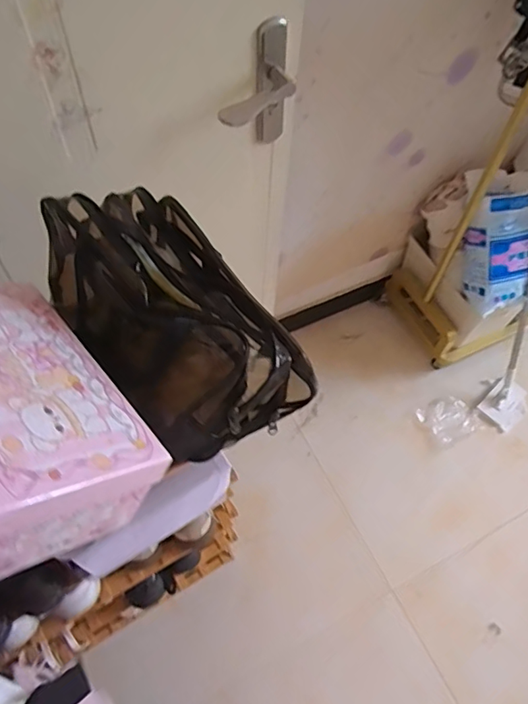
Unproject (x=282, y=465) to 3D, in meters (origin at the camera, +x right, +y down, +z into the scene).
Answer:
(0.051, 0.315, 1.452)

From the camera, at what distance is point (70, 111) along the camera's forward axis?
0.625 meters

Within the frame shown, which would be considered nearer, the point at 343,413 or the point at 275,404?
the point at 275,404

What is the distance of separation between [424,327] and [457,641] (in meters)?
0.844

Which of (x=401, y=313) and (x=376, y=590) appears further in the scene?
(x=401, y=313)

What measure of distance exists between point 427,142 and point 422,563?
104.8cm

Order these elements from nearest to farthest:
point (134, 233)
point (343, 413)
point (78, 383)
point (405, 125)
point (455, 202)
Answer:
point (78, 383)
point (134, 233)
point (405, 125)
point (455, 202)
point (343, 413)

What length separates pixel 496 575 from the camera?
1328 mm

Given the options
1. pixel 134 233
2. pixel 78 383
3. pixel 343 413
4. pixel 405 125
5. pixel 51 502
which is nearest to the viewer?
pixel 51 502

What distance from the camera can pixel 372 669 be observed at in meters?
1.220

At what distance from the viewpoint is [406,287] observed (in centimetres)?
161.4

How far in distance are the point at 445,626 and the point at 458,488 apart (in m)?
0.352

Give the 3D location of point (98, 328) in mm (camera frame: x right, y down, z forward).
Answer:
(-201, -28, 628)

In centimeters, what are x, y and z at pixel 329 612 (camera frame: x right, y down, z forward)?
(15.7, 62.5, 126.3)

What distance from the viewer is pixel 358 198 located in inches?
50.57

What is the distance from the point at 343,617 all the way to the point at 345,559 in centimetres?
12.9

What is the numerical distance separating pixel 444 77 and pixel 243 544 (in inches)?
46.48

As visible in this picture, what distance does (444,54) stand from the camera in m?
1.048

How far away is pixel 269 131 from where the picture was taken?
0.821 m

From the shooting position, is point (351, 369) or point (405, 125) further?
point (351, 369)

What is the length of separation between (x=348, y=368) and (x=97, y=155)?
3.506 ft

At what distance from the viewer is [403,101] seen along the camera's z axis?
1110 mm

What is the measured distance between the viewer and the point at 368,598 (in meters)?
1.275
